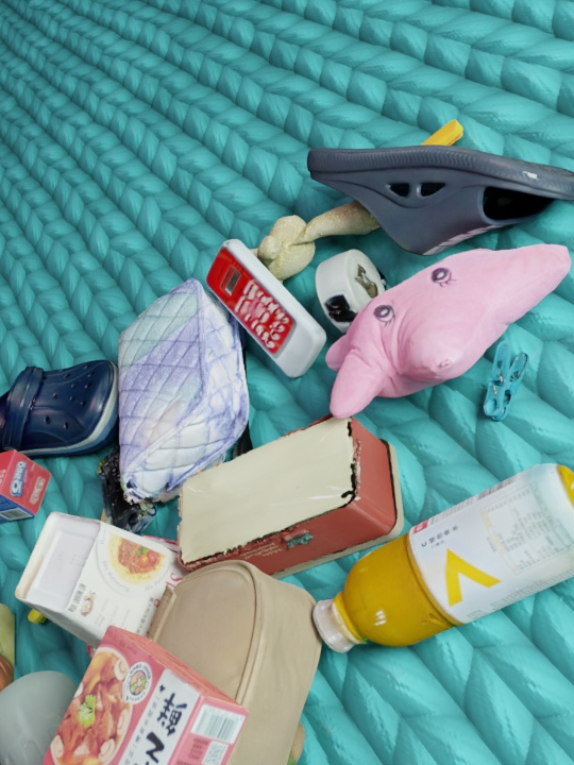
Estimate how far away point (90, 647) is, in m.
0.892
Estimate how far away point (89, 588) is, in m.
0.734
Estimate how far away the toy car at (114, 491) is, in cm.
91.6
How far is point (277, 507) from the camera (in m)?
0.704
